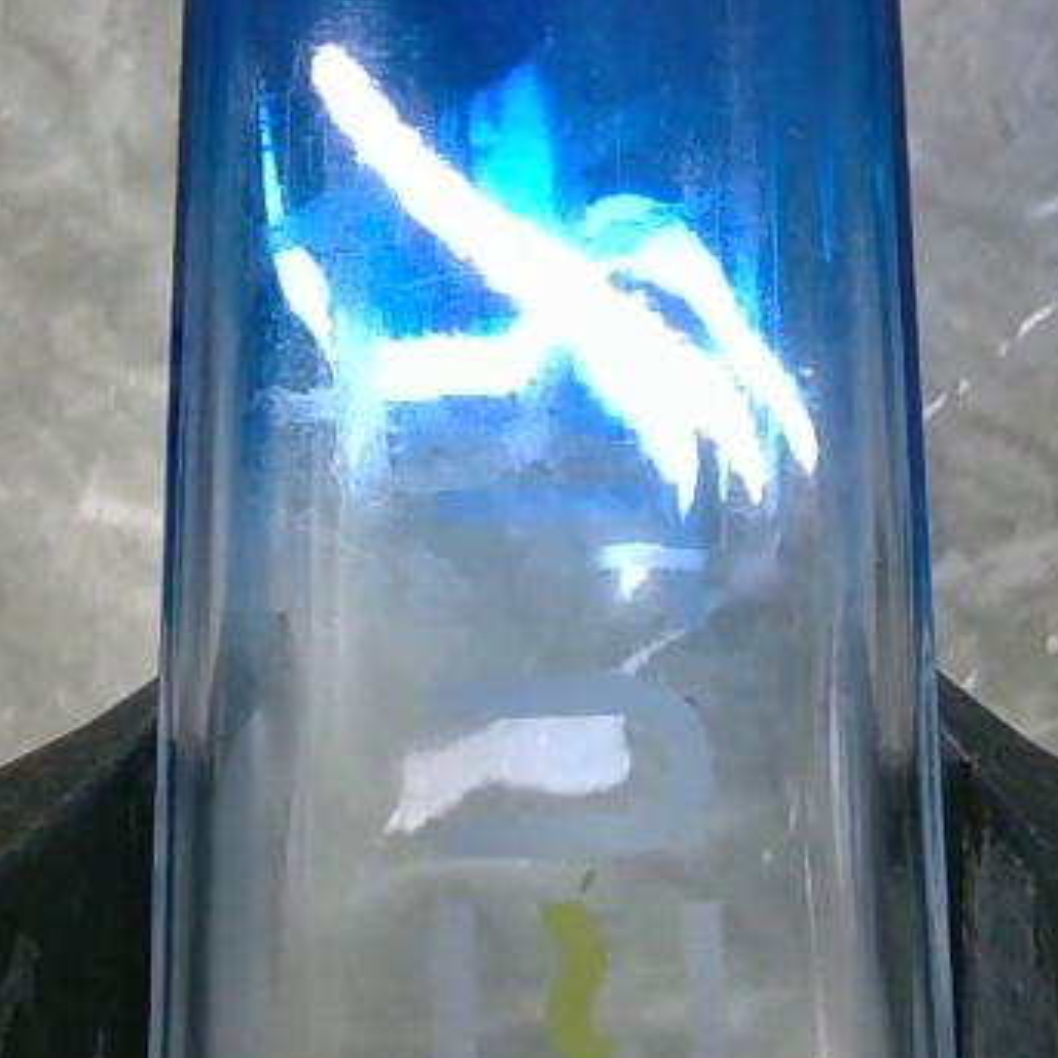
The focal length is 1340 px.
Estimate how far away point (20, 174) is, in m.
0.243
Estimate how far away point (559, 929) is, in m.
0.100
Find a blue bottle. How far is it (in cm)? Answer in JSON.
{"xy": [559, 1016], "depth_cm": 9.8}
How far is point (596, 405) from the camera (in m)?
0.108
